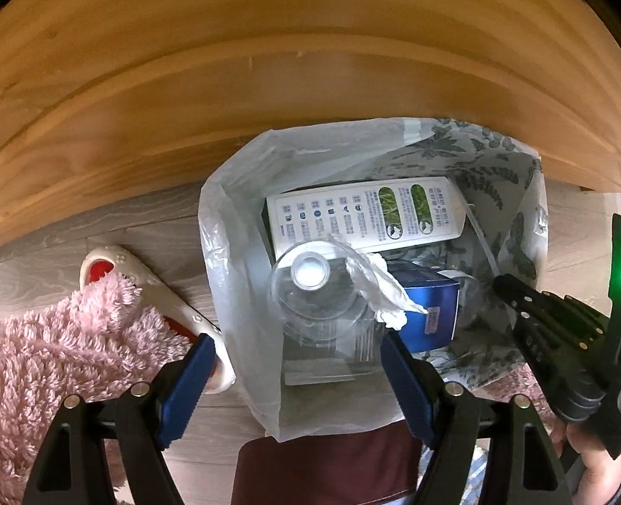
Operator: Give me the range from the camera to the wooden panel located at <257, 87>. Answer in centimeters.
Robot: 9.6 cm
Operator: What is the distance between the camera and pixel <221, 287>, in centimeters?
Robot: 14.0 cm
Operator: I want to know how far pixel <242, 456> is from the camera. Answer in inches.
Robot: 9.9 in
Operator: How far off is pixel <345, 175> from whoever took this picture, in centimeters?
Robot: 22.7 cm
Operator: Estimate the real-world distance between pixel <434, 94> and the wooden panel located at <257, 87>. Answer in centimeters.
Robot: 8.7 cm
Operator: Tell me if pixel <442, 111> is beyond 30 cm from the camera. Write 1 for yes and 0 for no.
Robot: 0
